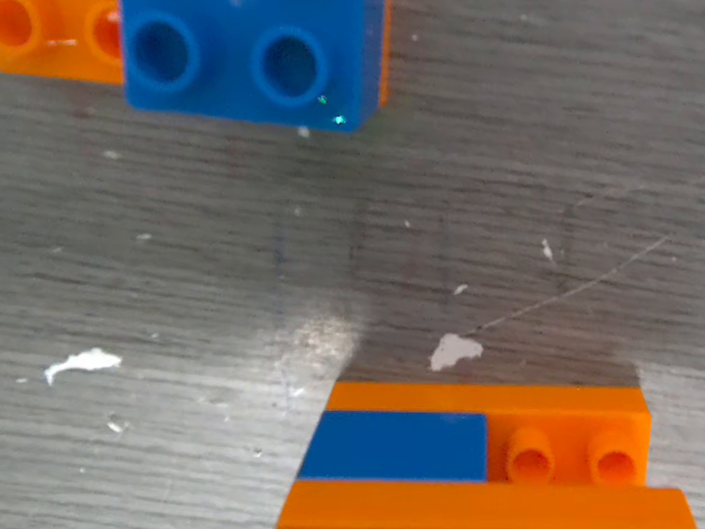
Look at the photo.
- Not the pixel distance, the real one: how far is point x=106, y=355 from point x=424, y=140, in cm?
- It's about 7.6 cm.
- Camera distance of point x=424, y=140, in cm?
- 11.3 cm.
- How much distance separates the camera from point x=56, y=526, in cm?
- 16.1 cm or so.
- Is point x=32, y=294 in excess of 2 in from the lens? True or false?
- true
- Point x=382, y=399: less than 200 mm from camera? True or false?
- true
